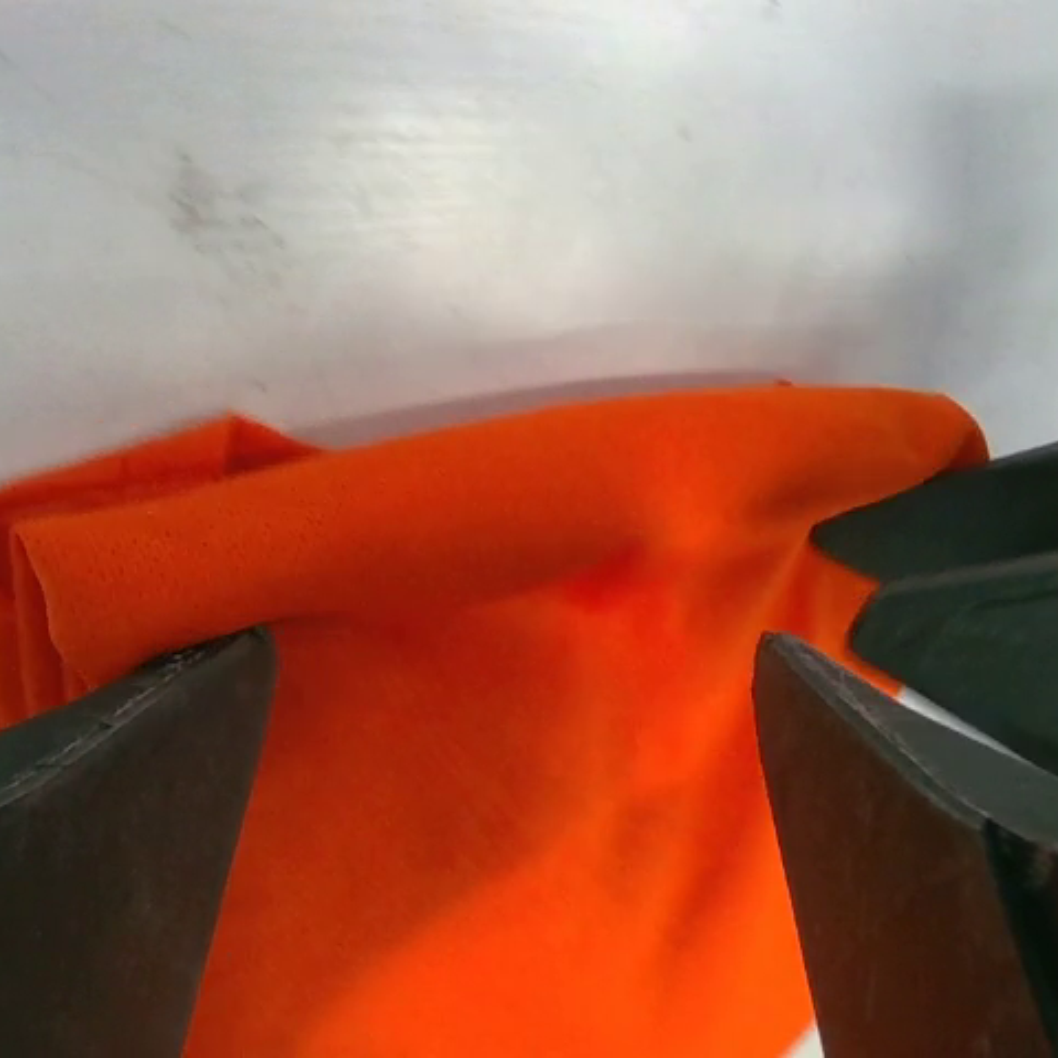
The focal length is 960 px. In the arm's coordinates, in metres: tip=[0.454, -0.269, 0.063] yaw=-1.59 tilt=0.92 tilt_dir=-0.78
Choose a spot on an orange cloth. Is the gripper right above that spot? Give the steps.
Orange cloth: pixel (514, 578)
Going straight down, the gripper lands at: (415, 608)
Error right in the picture ≈ 0.019 m
Error up in the picture ≈ 0.002 m
Picture right, in the arm's axes = (cos(yaw), sin(yaw)) = (cos(-1.59), sin(-1.59)) = (-0.019, -1.000)
Picture up, in the arm's axes = (-sin(yaw), cos(yaw)) = (1.000, -0.019)
Move = error right · picture right + error up · picture up = 0.019 · (-0.019, -1.000) + 0.002 · (1.000, -0.019) = (0.002, -0.019) m
New position = tip + move = (0.454, -0.269) + (0.002, -0.019) = (0.456, -0.288) m
Length of the move = √(0.002² + (-0.019)²) = 0.019 m
Lined up (within 0.02 m)? 0.019 < 0.02, so yes
